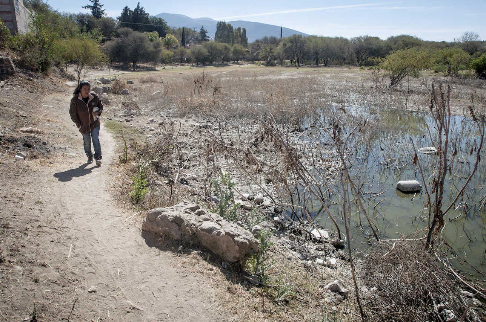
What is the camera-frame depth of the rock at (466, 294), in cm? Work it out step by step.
Edges: (459, 292), (474, 296)
Actual size across the view: about 20.5 cm
Apparent size = sqrt((474 - 459)^2 + (296 - 292)^2) = 16 px
Focal length: about 290 px
Distance = focal length * actual size / apparent size = 290 * 20.5 / 16 = 371.6 cm
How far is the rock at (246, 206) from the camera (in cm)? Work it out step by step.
Edges: (238, 201), (252, 205)
Actual size across the view: about 30.7 cm
Apparent size = sqrt((252 - 238)^2 + (205 - 201)^2) = 15 px
Distance = focal length * actual size / apparent size = 290 * 30.7 / 15 = 593.5 cm
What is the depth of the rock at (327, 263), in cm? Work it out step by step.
Edges: (315, 260), (336, 263)
Actual size across the view: about 33.9 cm
Apparent size = sqrt((336 - 315)^2 + (263 - 260)^2) = 21 px
Distance = focal length * actual size / apparent size = 290 * 33.9 / 21 = 468.1 cm
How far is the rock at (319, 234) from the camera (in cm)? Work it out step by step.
Edges: (310, 233), (328, 236)
Actual size across the view: about 34.5 cm
Apparent size = sqrt((328 - 310)^2 + (236 - 233)^2) = 18 px
Distance = focal length * actual size / apparent size = 290 * 34.5 / 18 = 555.8 cm
